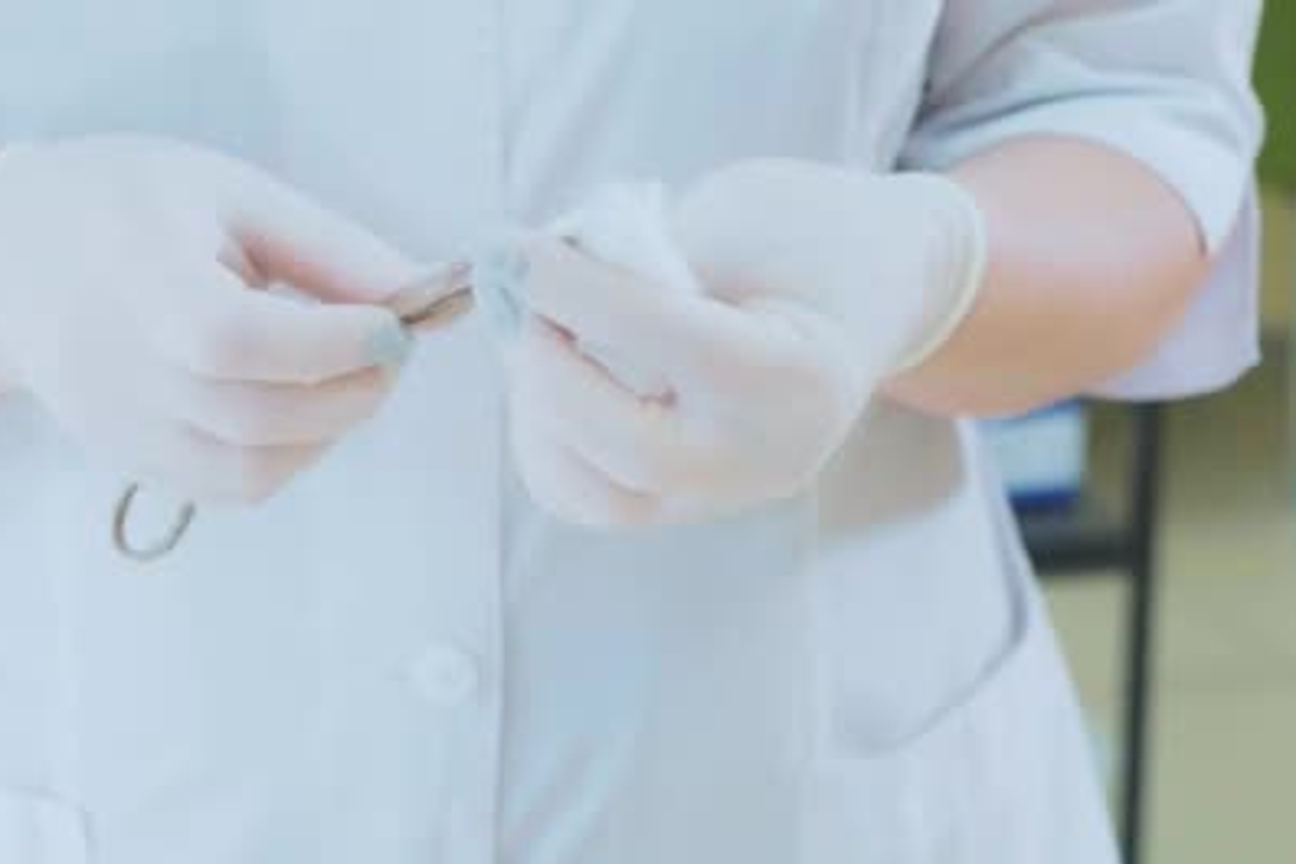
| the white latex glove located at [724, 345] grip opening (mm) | 88 |
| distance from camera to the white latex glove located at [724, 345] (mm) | 1193 |
